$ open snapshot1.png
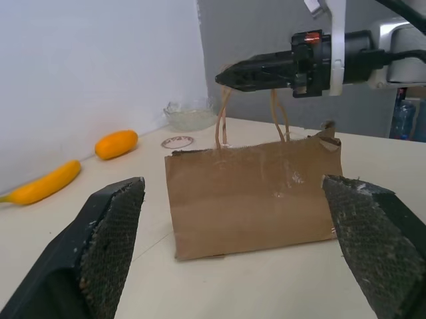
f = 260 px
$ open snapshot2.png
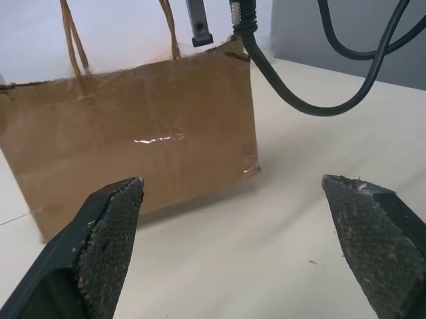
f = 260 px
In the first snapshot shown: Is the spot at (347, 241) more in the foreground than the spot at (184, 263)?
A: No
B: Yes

B

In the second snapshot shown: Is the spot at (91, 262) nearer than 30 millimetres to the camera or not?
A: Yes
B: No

B

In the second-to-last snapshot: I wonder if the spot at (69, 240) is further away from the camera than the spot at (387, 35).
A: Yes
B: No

B

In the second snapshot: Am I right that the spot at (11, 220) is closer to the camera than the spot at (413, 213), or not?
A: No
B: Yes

A

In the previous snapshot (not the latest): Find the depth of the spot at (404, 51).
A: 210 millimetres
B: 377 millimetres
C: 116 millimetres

A

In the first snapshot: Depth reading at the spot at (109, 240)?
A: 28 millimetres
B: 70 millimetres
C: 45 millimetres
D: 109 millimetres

B

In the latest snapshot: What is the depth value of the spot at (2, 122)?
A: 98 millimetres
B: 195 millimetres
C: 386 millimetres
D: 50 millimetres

B

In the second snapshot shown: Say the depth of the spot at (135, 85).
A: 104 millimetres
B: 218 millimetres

B

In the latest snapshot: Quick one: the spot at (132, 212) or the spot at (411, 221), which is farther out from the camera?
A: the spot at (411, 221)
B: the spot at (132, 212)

B

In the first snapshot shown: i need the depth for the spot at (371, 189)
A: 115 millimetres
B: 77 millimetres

B

